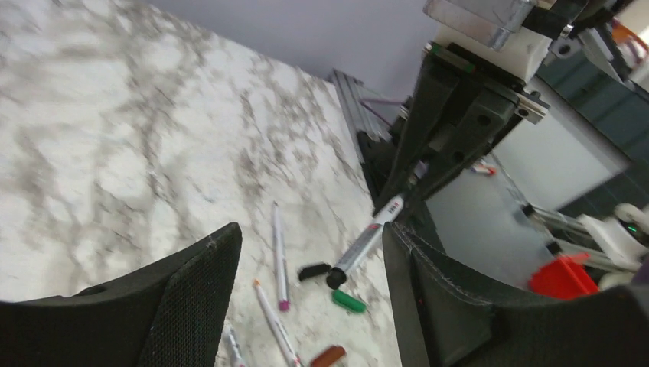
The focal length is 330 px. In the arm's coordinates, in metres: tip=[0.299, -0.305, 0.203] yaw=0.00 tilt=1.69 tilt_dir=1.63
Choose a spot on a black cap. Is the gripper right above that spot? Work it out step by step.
Black cap: at (337, 278)
Spot straight below the gripper: (205, 366)
Error right in the picture ≈ 0.031 m
Error up in the picture ≈ 0.001 m
Picture right, in the arm's axes = (cos(yaw), sin(yaw)) = (cos(0.00), sin(0.00)) = (1.000, 0.000)
Picture up, in the arm's axes = (-sin(yaw), cos(yaw)) = (0.000, 1.000)
Move = error right × picture right + error up × picture up = 0.031 × (1.000, 0.000) + 0.001 × (0.000, 1.000) = (0.031, 0.001) m
New position = tip + move = (0.299, -0.305) + (0.031, 0.001) = (0.330, -0.304) m
Length of the move = √(0.031² + 0.001²) = 0.031 m
Lined up (within 0.02 m)? 0.031 ≥ 0.02, so no
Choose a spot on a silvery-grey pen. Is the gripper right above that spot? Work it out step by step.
Silvery-grey pen: at (278, 233)
Spot straight below the gripper: (205, 366)
Error right in the picture ≈ 0.043 m
Error up in the picture ≈ 0.144 m
Picture right, in the arm's axes = (cos(yaw), sin(yaw)) = (cos(0.00), sin(0.00)) = (1.000, 0.000)
Picture up, in the arm's axes = (-sin(yaw), cos(yaw)) = (0.000, 1.000)
Move = error right × picture right + error up × picture up = 0.043 × (1.000, 0.000) + 0.144 × (0.000, 1.000) = (0.043, 0.144) m
New position = tip + move = (0.299, -0.305) + (0.043, 0.144) = (0.342, -0.161) m
Length of the move = √(0.043² + 0.144²) = 0.150 m
Lined up (within 0.02 m)? 0.150 ≥ 0.02, so no
